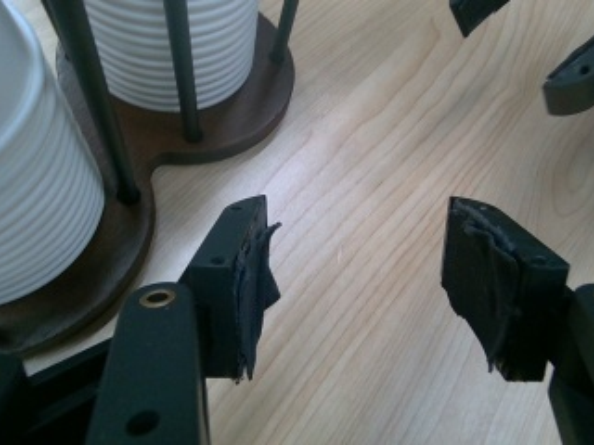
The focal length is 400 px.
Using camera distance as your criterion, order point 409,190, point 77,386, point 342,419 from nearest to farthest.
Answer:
point 77,386, point 342,419, point 409,190

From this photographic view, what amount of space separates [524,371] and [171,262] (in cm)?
12.8

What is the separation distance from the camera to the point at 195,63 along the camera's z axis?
159mm

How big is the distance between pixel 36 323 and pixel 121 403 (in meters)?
0.10

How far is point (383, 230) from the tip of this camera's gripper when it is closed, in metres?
0.08

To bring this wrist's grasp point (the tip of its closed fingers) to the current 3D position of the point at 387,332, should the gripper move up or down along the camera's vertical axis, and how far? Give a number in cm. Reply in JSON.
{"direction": "down", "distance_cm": 3.8}

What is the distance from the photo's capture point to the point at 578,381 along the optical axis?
6.6cm

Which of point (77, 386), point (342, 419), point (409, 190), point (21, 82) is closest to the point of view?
point (77, 386)

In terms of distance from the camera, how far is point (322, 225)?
0.18 meters

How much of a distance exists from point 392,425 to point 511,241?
0.343 feet

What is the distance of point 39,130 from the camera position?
0.10 m

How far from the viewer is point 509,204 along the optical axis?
0.21m

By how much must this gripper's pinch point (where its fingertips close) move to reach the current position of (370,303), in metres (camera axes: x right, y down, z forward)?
(0.016, 0.027, 0.058)

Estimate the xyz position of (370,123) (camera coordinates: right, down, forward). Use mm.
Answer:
(39, -53, 213)

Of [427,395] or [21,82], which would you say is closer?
[21,82]

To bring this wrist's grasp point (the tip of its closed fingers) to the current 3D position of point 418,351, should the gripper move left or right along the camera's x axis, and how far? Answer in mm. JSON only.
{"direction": "right", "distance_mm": 35}

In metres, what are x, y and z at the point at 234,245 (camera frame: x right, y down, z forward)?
(-0.012, 0.005, 0.081)

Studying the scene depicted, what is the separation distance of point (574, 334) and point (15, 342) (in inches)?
6.02

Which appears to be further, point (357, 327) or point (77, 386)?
point (357, 327)

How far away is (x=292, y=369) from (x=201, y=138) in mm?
103

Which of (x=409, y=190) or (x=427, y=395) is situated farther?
(x=409, y=190)

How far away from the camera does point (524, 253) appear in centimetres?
7.3

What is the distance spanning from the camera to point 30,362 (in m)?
0.14

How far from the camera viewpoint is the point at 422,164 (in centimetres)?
20.8

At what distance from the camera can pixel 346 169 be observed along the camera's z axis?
0.648 feet

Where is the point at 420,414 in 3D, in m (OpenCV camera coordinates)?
(0.048, 0.075, 0.154)

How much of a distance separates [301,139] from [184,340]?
5.98 inches
